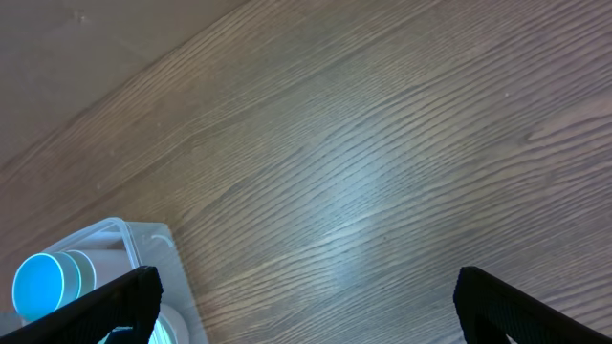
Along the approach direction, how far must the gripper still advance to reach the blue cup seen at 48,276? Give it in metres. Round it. 0.20 metres.
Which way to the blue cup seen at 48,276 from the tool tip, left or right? Left.
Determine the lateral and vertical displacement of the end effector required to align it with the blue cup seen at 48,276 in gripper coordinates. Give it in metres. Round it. Left 0.30 metres / down 0.19 metres.
